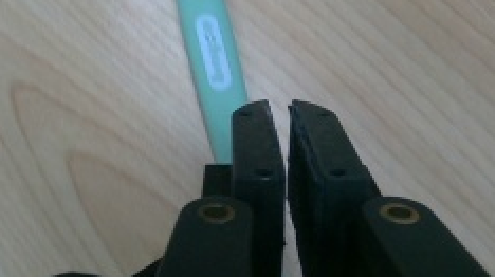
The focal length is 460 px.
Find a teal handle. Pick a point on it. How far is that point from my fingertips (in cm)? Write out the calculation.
Where the fingertips would meet: pixel (276, 136), depth: about 11.2 cm
Teal handle: pixel (208, 34), depth: about 14.6 cm
Forward = object depth - fingertip depth = 14.6 - 11.2 = 3.4 cm
Right of the fingertips: about -1.9 cm
Down from the fingertips: about -3.0 cm
Total distance = sqrt(forward^2 + right^2 + down^2) = sqrt(3.4^2 + (-1.9)^2 + (-3.0)^2) = 4.9 cm
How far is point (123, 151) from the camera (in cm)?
14.0
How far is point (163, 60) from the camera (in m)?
0.148
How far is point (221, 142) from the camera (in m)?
0.139
